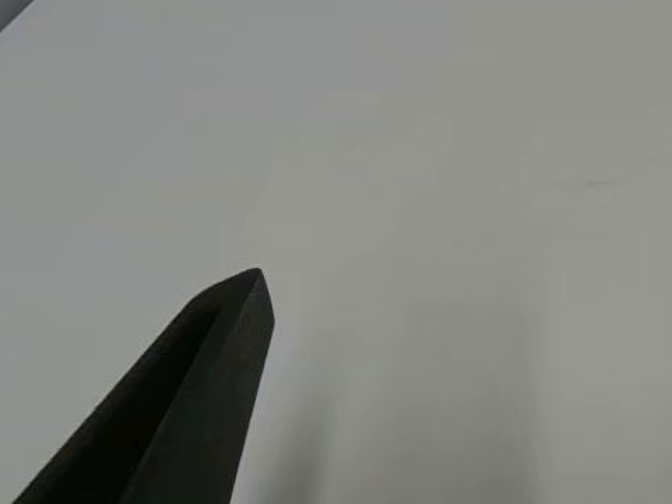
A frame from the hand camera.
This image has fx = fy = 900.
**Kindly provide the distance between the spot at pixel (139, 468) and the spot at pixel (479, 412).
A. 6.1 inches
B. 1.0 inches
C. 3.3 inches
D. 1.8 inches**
A

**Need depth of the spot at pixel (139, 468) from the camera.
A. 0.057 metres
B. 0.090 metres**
B

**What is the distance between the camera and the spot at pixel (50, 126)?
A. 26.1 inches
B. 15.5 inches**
B

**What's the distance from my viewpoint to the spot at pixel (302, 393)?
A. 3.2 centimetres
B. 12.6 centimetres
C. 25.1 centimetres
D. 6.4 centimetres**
C

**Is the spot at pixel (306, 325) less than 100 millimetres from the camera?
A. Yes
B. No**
B

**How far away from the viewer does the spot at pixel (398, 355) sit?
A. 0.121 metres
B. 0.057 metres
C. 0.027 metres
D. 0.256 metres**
D

